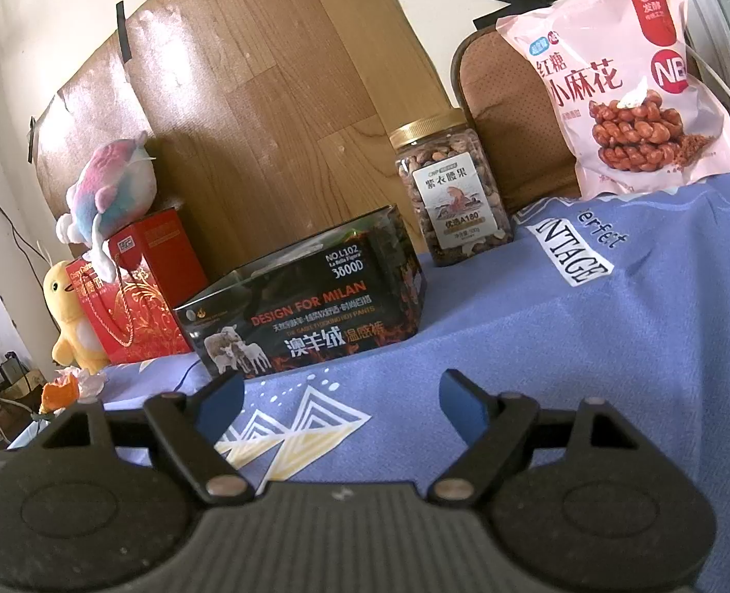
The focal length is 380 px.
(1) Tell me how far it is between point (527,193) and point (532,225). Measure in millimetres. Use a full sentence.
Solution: The distance from point (527,193) to point (532,225) is 88 mm.
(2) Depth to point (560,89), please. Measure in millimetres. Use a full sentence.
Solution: The depth at point (560,89) is 330 mm.
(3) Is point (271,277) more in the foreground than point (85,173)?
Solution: Yep.
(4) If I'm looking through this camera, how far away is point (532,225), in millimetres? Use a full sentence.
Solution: The depth at point (532,225) is 372 mm.
